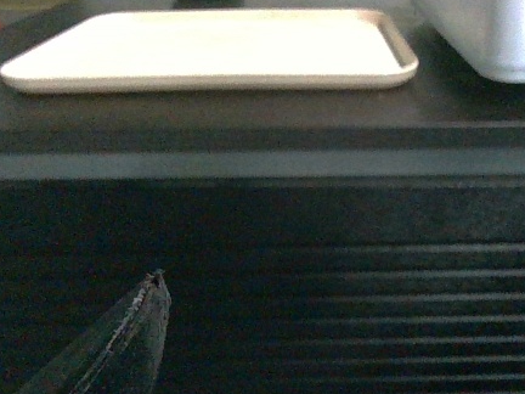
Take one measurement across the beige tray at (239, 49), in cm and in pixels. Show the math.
Real size: about 31.2 cm
Edge pixels: (24, 52), (409, 47)
Size in pixels = sqrt((409 - 24)^2 + (52 - 47)^2) = 385 px
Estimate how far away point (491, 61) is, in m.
0.299
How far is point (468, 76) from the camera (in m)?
0.367
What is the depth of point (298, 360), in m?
0.375
